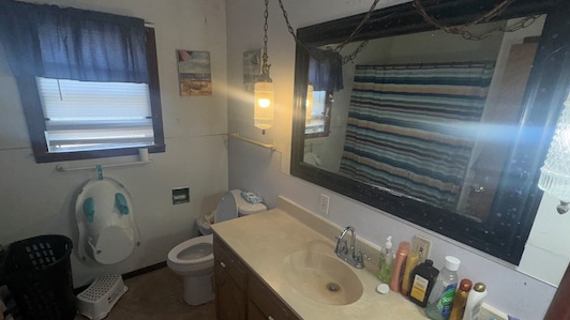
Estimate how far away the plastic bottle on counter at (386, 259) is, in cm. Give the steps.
Edge pixels: (390, 235), (382, 282)
True span ≈ 21.0 cm
Apparent span = √((390 − 382)² + (282 − 235)²) = 48 px
Focal length ≈ 270 px
Depth = focal length × true span / apparent span = 270 × 21.0 / 48 = 118.1 cm
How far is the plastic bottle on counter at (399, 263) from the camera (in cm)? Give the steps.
Edge pixels: (405, 241), (393, 291)
True span ≈ 21.5 cm
Apparent span = √((405 − 393)² + (291 − 241)²) = 51 px
Depth = focal length × true span / apparent span = 270 × 21.5 / 51 = 113.8 cm
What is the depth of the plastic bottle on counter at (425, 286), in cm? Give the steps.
Edge pixels: (430, 259), (413, 302)
True span ≈ 18.0 cm
Apparent span = √((430 − 413)² + (302 − 259)²) = 46 px
Depth = focal length × true span / apparent span = 270 × 18.0 / 46 = 105.7 cm
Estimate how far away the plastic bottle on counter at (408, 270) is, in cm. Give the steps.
Edge pixels: (415, 252), (401, 293)
True span ≈ 17.8 cm
Apparent span = √((415 − 401)² + (293 − 252)²) = 43 px
Depth = focal length × true span / apparent span = 270 × 17.8 / 43 = 111.8 cm
